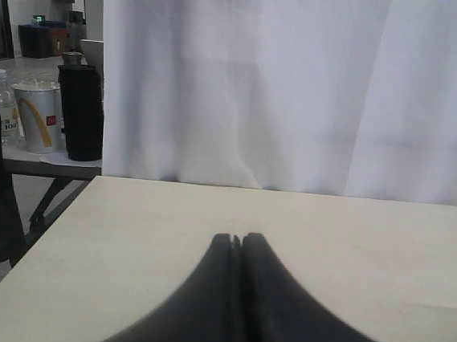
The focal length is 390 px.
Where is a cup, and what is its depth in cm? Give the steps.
Location: (37, 98)
Opposite edges: (35, 84), (37, 153)
Apparent size = sqrt((37 - 35)^2 + (153 - 84)^2) = 69 px
Real size: about 13.7 cm
Depth = focal length * real size / apparent size = 390 * 13.7 / 69 = 77.4 cm
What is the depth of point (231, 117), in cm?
65.8
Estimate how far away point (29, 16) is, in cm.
396.8
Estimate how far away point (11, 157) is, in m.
0.785
